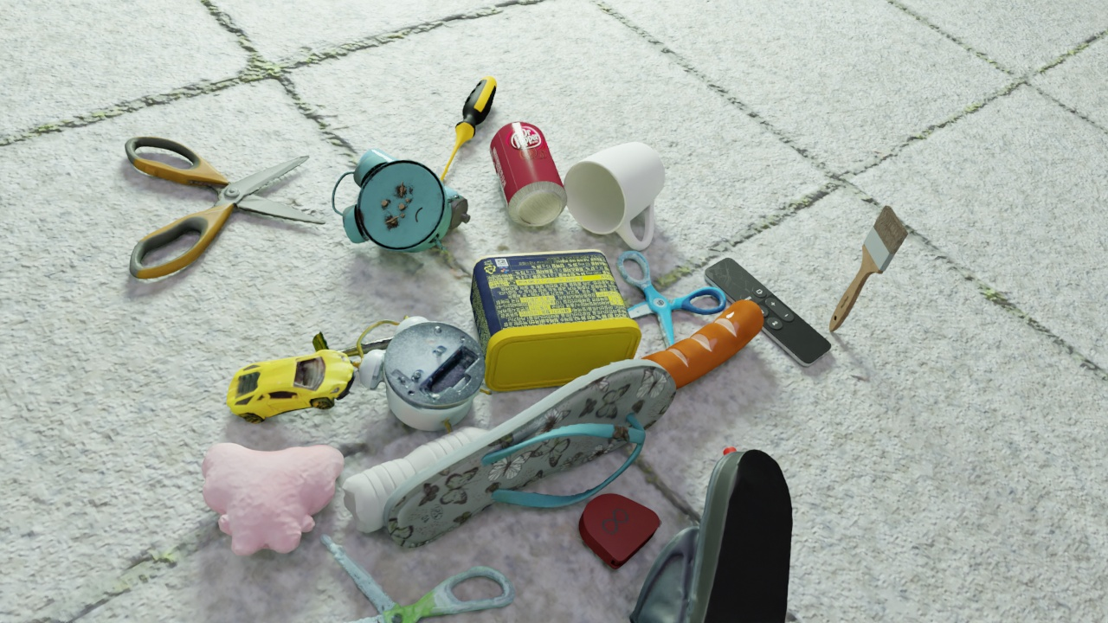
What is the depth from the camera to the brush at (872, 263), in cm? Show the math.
Edge pixels: (897, 216), (832, 331)
Real span across the view ≈ 12.8 cm
Span in pixels = √((897 - 832)² + (331 - 216)²) = 132 px
Focal length ≈ 790 px
Depth = focal length · real span / span in pixels = 790 · 12.8 / 132 = 76.6 cm
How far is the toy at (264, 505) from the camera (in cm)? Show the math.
Edge pixels: (202, 468), (343, 468)
Real span across the view ≈ 10.3 cm
Span in pixels = 343 - 202 = 141 px
Depth = focal length · real span / span in pixels = 790 · 10.3 / 141 = 57.7 cm
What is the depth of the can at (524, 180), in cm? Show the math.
Edge pixels: (512, 122), (544, 226)
Real span across the view ≈ 11.6 cm
Span in pixels = √((544 - 512)² + (226 - 122)²) = 109 px
Depth = focal length · real span / span in pixels = 790 · 11.6 / 109 = 84.1 cm
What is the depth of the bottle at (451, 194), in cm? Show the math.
Edge pixels: (358, 162), (469, 217)
Real span across the view ≈ 12.8 cm
Span in pixels = √((469 - 358)² + (217 - 162)²) = 124 px
Depth = focal length · real span / span in pixels = 790 · 12.8 / 124 = 81.5 cm
